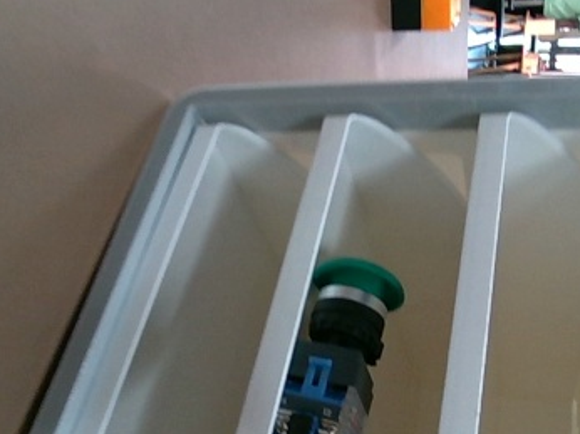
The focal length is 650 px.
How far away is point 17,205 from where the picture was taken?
9.14 inches

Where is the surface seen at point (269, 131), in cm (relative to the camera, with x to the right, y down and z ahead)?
(-0.9, -4.0, 31.1)

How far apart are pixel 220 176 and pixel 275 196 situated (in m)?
0.031

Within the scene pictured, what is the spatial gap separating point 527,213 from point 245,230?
13.7 cm

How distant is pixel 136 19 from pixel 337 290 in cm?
14.8

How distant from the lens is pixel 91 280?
10.67 inches

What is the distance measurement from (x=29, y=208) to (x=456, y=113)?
0.567 ft

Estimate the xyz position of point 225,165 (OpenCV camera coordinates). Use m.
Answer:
(-0.030, -0.024, 0.314)

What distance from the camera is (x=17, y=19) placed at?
9.06 inches

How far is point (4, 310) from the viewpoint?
0.227 metres

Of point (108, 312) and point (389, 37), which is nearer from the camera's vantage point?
point (108, 312)

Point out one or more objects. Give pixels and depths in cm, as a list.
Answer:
- button (334, 366): 23.2 cm

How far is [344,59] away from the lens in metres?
0.577

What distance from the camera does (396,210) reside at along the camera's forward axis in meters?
0.302

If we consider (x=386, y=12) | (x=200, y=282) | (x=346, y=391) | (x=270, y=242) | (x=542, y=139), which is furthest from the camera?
(x=386, y=12)

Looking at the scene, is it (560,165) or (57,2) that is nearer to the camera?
(57,2)

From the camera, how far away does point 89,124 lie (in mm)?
266

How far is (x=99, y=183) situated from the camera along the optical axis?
273 mm
